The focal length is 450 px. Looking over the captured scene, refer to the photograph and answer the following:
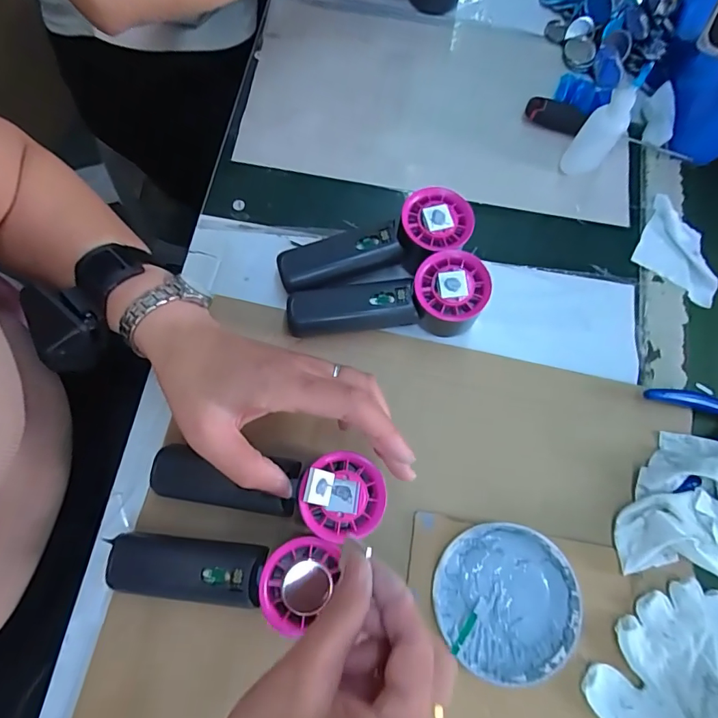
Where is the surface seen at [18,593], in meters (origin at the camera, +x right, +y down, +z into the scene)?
(-0.244, 0.168, 0.322)

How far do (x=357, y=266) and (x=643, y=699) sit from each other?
37.1 centimetres

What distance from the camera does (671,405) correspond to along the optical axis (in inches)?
14.85

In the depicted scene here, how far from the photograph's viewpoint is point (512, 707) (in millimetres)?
310

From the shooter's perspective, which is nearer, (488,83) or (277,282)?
(277,282)

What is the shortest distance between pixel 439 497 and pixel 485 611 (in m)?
0.085

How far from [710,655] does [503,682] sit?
0.516 feet

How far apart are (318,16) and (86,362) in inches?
16.80

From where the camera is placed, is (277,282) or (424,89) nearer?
(277,282)

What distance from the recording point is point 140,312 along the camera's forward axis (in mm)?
285

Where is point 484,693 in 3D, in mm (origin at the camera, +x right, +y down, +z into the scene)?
(87, 231, 311)

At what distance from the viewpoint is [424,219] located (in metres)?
0.354

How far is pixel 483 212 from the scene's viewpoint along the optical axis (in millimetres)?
425

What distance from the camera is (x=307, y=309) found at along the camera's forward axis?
352mm

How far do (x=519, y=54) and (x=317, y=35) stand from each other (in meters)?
0.212

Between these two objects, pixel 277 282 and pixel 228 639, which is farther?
pixel 277 282

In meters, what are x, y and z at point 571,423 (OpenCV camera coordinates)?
(0.173, 0.053, 0.366)

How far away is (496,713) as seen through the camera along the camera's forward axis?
1.011 feet

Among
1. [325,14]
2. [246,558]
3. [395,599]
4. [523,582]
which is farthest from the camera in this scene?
[325,14]

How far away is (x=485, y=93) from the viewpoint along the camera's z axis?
1.476 ft

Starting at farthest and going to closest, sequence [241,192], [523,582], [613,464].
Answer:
[241,192] → [613,464] → [523,582]

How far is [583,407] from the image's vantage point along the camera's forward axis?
1.212ft

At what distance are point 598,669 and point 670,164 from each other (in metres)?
0.454
